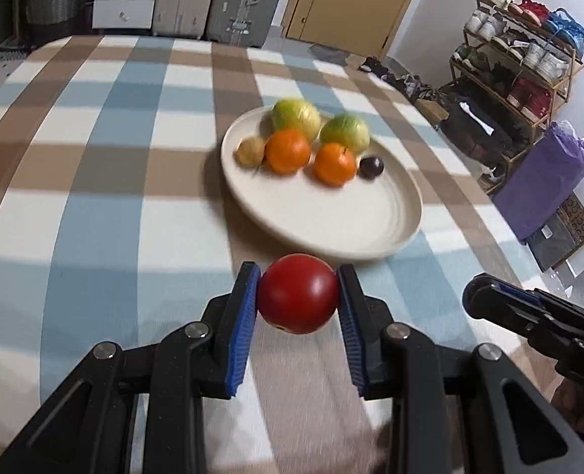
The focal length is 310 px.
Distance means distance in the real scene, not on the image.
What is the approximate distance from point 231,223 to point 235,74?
0.278 m

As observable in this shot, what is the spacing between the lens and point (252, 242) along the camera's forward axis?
235mm

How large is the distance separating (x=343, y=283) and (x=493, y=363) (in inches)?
2.43

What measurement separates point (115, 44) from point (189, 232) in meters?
0.394

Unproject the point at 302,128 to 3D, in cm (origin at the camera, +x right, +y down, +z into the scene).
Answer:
(1.0, -10.5, 28.7)

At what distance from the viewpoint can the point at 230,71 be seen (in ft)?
1.318

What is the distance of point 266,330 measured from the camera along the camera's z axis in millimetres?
196

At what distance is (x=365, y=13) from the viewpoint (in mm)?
1906

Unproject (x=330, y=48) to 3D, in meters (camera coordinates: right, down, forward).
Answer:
(0.306, -1.473, 2.095)

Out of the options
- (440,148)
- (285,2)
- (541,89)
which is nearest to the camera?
(440,148)

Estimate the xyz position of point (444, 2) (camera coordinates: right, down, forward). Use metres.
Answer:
(1.163, -1.708, 1.598)

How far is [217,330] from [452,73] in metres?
2.011

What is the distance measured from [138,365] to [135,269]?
133 millimetres

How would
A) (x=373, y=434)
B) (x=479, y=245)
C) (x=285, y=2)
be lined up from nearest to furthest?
(x=373, y=434) < (x=479, y=245) < (x=285, y=2)

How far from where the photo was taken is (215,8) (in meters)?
1.259

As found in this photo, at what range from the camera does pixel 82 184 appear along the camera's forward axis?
21.1cm

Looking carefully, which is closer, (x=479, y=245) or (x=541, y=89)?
(x=479, y=245)

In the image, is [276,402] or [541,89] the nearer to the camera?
[276,402]

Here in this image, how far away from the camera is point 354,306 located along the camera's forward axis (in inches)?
3.88

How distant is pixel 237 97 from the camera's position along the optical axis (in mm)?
360

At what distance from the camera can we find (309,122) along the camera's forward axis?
0.946 feet

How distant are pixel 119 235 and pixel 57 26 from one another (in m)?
1.791

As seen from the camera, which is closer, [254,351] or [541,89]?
[254,351]
